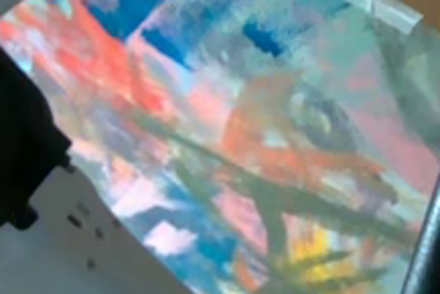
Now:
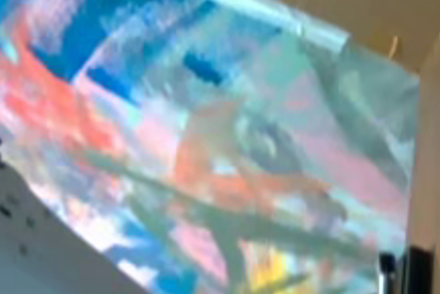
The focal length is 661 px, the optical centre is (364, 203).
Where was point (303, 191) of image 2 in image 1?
[354, 171]
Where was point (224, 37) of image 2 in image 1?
[288, 8]
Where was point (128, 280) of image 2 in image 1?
out of view
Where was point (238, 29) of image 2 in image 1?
[304, 0]
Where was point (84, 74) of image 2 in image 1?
[138, 34]
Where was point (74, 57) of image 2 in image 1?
[129, 17]
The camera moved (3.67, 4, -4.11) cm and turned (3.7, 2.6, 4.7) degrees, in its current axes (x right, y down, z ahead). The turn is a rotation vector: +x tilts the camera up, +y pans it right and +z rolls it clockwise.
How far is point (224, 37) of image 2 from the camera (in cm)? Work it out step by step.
Match in image 1: (288, 8)
Lens distortion: small
Corrected for the turn = (288, 8) rotated by (-3.7, -2.6, -4.7) degrees = (245, 60)
Parallax in y = 60 - 37 = 23 px
Pixels from centre = 60 - 203 = -143 px
Depth = (focal length × move down - pixels from centre × move ahead) / parallax = (661 × 4 - (-143) × (-4.11)) / 23 = (2644 - 587.73) / 23 = 2056.27 / 23 = 89.4 cm
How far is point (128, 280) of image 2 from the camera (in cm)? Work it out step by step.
Match in image 1: out of view, so can't triangulate
Depth ≈ 40.3 cm
